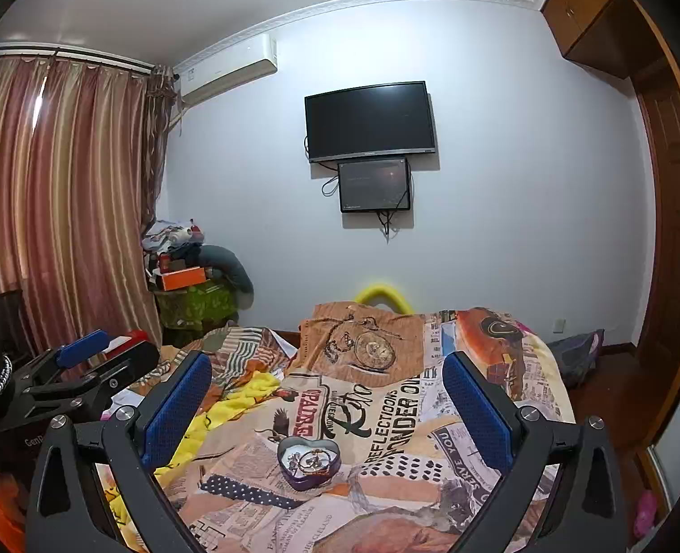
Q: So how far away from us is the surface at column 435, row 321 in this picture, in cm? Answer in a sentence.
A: The surface at column 435, row 321 appears at a camera distance of 99.0 centimeters.
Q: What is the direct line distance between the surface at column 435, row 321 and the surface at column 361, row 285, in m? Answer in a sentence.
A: The direct distance between the surface at column 435, row 321 and the surface at column 361, row 285 works out to 0.754 meters.
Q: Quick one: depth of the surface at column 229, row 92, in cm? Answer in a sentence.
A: The depth of the surface at column 229, row 92 is 163.7 centimeters.
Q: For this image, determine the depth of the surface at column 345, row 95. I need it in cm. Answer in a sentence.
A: The depth of the surface at column 345, row 95 is 137.9 centimeters.
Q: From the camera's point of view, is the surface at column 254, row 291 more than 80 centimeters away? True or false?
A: True.
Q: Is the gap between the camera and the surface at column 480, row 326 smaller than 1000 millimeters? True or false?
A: True.
